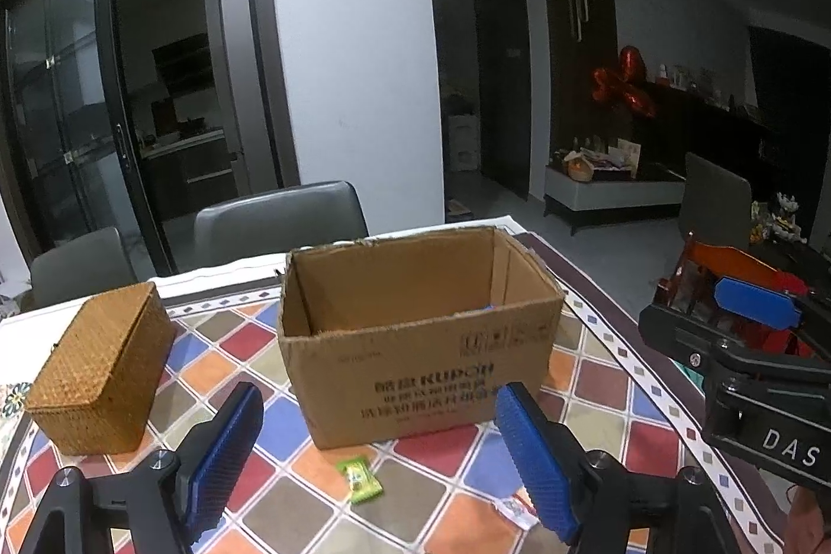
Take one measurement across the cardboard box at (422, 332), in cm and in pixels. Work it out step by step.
Real span ~ 19.9 cm
Edges: (409, 237), (436, 429)
Span in pixels = sqrt((436 - 409)**2 + (429 - 237)**2) = 194 px
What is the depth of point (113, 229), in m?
0.737
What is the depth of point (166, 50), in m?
2.410
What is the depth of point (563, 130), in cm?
215.0
